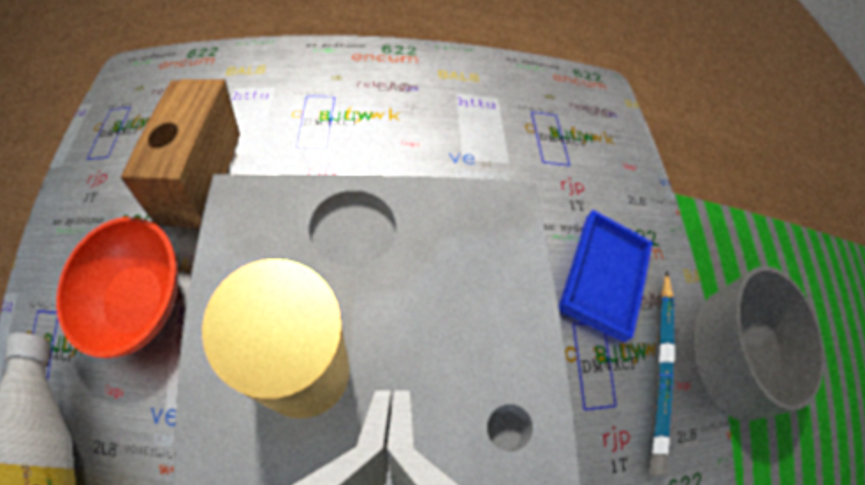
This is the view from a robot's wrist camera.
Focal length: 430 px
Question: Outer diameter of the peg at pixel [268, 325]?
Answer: 48mm

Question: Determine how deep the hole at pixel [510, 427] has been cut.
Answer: 17mm

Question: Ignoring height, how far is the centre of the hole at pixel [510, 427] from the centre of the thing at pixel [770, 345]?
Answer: 214mm

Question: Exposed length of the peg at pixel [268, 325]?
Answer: 69mm

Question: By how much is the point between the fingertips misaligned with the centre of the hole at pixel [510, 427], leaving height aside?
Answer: 60mm

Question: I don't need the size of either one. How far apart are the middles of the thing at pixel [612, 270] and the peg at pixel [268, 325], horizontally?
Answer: 203mm

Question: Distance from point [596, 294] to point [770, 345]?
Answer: 177mm

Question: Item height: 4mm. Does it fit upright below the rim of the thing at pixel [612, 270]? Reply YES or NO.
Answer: YES

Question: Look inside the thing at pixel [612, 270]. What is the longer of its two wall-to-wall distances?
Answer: 74mm

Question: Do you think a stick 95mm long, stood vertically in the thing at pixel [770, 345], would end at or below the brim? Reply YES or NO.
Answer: NO

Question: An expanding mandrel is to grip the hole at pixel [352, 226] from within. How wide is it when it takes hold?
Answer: 48mm

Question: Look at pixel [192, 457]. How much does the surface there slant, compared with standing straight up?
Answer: 90 deg

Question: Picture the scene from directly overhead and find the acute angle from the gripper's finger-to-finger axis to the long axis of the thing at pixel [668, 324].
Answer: 78 deg

